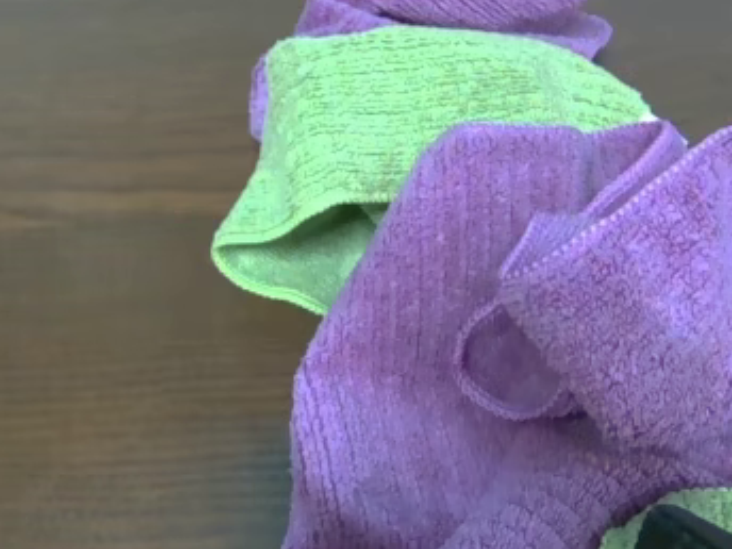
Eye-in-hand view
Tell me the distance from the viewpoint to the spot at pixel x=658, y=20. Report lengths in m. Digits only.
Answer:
0.444
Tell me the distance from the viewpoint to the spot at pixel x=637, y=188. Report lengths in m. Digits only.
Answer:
0.224
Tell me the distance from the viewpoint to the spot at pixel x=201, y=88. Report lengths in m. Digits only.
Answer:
0.374
